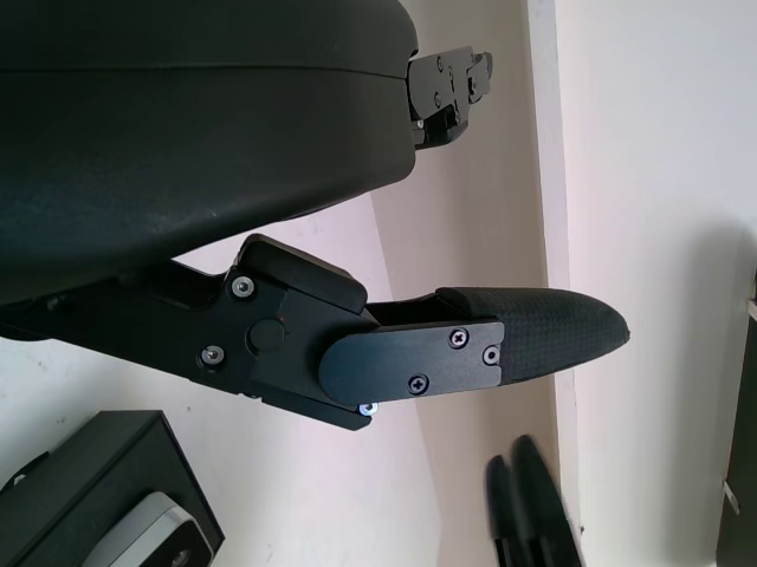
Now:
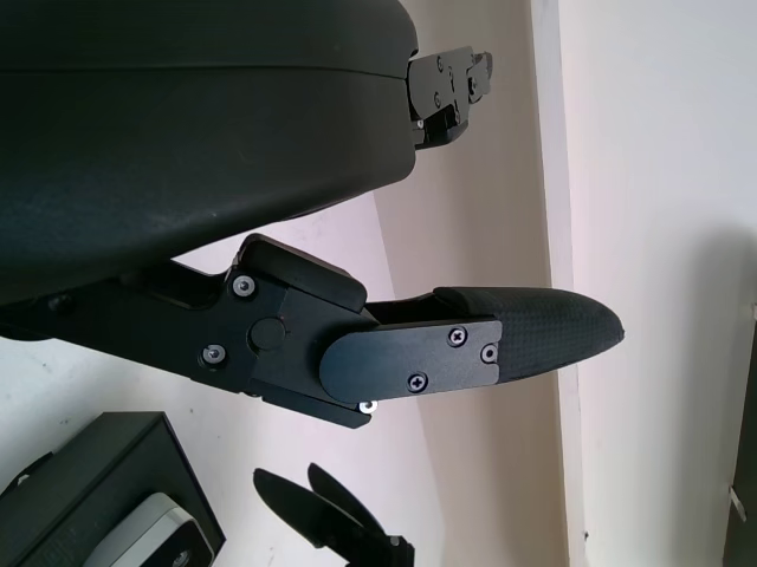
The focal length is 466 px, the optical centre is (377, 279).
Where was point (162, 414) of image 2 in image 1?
[160, 412]
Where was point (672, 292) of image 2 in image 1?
[668, 289]
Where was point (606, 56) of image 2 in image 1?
[602, 53]
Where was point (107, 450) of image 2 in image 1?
[104, 449]
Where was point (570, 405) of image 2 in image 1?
[567, 402]
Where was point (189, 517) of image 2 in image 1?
[188, 517]
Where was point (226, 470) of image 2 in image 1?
[224, 469]
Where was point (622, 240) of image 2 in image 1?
[618, 237]
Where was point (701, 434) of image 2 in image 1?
[697, 430]
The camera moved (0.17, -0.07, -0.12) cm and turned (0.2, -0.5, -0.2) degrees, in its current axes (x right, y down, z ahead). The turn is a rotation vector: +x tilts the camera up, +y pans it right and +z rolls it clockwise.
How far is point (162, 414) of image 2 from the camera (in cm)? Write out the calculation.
Match in image 1: (160, 412)
Lens distortion: small
Without the rotation = (160, 412) rotated by (-0.2, 0.5, 0.2) degrees = (164, 412)
Disparity in x = 164 − 162 = 2 px, too small to triangulate
Depth by eye ≈ 20.5 cm
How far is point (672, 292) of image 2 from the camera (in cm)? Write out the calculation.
Match in image 1: (668, 289)
Lens distortion: small
Without the rotation = (668, 289) rotated by (-0.2, 0.5, 0.2) degrees = (674, 292)
Disparity in x = 674 − 672 = 2 px, too small to triangulate
Depth by eye ≈ 66.4 cm
